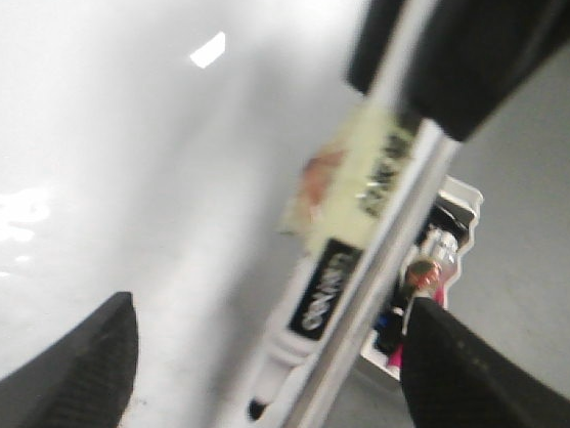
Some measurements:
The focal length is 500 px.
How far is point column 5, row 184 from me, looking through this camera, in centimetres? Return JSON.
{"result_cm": 15.1}

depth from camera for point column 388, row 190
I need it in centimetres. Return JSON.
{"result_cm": 13.8}

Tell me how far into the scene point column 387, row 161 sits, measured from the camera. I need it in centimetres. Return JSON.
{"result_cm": 13.6}

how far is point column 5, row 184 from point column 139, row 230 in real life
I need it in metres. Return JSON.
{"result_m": 0.046}

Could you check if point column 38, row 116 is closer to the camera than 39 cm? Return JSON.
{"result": true}

